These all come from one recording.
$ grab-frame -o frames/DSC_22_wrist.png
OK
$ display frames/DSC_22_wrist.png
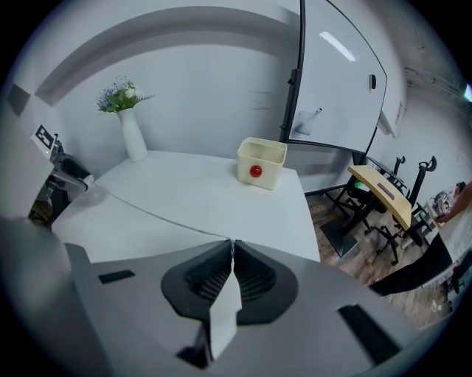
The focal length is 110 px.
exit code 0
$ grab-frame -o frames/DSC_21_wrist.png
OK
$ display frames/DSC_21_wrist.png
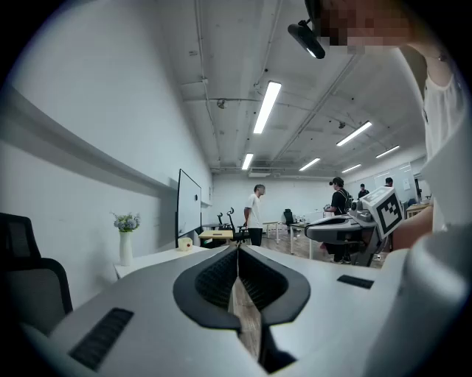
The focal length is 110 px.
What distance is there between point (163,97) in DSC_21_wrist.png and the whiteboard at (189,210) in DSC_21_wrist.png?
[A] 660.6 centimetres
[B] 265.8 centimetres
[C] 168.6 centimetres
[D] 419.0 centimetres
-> C
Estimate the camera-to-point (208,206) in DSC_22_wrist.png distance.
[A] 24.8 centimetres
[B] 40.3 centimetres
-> A
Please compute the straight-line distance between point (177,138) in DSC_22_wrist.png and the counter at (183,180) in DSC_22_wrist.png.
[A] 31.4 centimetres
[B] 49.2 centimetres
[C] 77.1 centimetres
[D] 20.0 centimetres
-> B
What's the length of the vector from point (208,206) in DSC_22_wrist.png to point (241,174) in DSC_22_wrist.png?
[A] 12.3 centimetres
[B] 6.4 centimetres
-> A
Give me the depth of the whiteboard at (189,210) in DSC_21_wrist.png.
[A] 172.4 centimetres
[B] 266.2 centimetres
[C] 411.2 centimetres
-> A
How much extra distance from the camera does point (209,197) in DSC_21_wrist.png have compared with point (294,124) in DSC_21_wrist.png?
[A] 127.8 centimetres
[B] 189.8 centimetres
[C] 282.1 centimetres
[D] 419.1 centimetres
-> B
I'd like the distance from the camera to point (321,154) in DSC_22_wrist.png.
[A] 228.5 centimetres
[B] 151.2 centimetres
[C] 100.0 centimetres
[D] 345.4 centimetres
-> C
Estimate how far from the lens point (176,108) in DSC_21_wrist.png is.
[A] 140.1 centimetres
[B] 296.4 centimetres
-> A
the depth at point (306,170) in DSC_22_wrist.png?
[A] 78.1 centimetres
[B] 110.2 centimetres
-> B
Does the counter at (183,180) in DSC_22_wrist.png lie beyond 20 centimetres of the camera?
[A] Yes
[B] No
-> A
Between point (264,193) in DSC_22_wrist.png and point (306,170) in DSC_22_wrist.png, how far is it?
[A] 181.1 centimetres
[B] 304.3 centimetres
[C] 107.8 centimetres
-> C
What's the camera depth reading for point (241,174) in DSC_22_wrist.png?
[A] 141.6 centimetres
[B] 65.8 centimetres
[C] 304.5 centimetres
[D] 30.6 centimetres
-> D
